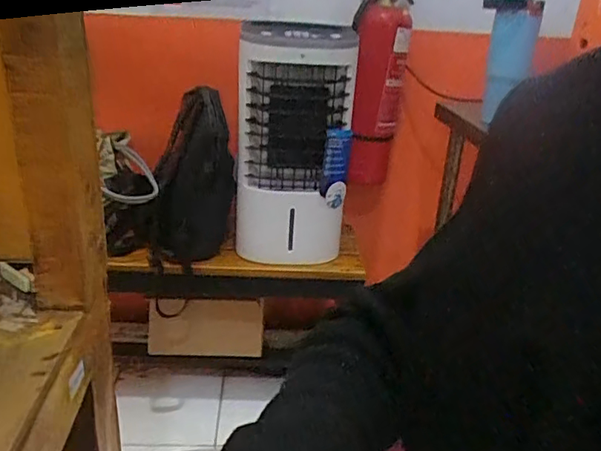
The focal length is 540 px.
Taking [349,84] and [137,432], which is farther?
[137,432]

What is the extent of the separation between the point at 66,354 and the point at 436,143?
117.5 cm

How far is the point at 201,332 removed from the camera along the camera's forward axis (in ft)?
4.563

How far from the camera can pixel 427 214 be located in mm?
1484

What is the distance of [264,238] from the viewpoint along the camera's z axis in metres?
1.242

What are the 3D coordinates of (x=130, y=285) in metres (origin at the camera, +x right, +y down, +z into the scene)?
(-0.389, 0.139, 1.236)

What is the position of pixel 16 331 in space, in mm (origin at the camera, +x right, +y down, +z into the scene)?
(-209, 78, 397)

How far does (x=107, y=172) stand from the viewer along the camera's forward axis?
133.5 cm

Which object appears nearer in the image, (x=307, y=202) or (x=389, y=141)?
(x=307, y=202)

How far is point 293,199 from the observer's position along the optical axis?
121.7 cm

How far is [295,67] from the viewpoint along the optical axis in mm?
1182

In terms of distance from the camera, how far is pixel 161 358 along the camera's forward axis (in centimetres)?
146.7

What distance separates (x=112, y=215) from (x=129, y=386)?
1.702 ft

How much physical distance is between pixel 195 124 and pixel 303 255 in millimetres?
405

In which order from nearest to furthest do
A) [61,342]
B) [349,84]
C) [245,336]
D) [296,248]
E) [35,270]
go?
[61,342]
[35,270]
[349,84]
[296,248]
[245,336]

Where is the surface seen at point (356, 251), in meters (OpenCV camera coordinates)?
(0.150, 0.069, 1.445)

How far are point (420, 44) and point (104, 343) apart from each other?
1.079 m

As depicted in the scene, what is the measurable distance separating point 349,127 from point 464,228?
1.600 feet

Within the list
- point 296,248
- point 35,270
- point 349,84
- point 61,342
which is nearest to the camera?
point 61,342

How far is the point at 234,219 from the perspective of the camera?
1.201 meters

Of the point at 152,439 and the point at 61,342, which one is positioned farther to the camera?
the point at 152,439

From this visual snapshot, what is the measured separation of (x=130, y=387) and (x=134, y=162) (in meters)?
0.604

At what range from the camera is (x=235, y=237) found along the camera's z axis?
48.16 inches
